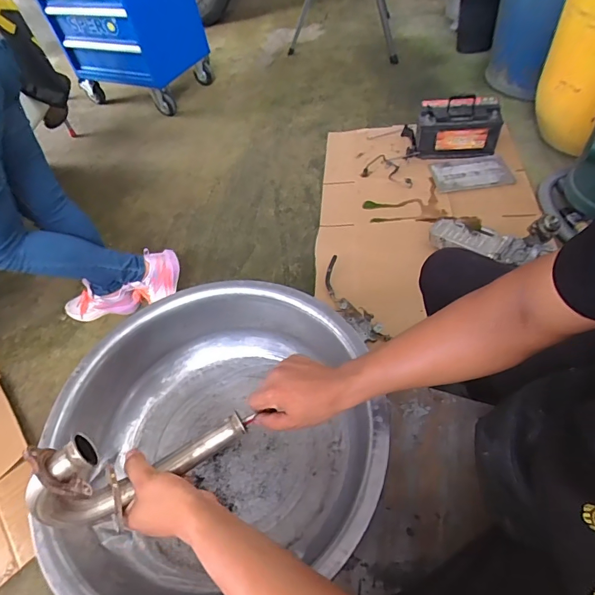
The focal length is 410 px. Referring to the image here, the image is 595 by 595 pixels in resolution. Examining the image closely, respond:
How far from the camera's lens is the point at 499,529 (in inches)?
19.43

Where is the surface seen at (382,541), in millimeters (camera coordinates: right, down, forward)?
(124, 357, 593)

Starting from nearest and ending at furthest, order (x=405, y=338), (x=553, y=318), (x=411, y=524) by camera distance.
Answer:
(x=553, y=318), (x=405, y=338), (x=411, y=524)

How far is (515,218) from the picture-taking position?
4.649 ft

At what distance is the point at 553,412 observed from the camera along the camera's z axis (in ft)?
1.57

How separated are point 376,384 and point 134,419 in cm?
47.6

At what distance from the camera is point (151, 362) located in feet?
2.44

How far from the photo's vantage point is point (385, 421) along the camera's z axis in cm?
55.5

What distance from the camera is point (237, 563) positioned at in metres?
0.39

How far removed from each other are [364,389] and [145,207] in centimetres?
151.8

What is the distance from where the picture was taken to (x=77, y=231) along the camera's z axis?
1.14m

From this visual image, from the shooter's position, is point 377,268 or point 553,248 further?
point 377,268

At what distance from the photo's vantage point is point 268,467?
2.241ft

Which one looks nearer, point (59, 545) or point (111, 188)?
point (59, 545)

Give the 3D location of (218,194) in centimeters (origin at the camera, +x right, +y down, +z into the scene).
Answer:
(-34.8, -44.9, 177.9)

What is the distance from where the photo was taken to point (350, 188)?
165.3cm

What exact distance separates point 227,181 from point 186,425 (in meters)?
1.35

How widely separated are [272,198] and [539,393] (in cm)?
137.6

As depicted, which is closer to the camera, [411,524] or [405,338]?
[405,338]

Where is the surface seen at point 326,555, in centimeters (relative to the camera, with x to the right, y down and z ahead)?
(3.3, 29.7, 46.9)

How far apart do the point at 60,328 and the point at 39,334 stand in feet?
0.22

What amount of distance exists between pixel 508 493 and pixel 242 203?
57.34 inches

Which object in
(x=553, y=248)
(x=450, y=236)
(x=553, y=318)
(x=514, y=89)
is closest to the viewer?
(x=553, y=318)
